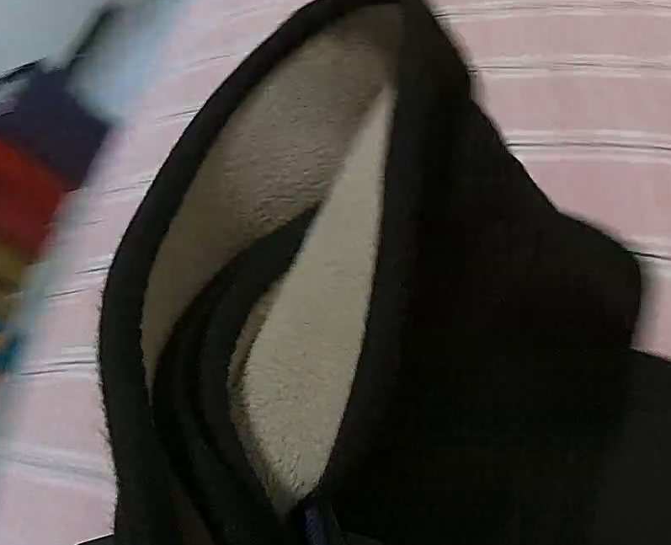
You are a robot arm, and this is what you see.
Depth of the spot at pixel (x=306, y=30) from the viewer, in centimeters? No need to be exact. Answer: 11 cm
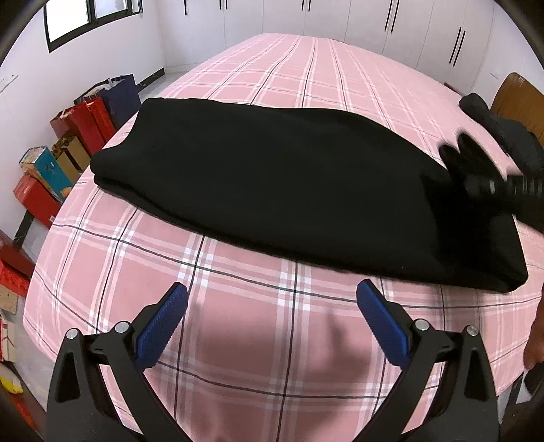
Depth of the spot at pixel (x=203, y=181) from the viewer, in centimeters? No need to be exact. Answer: 19 cm
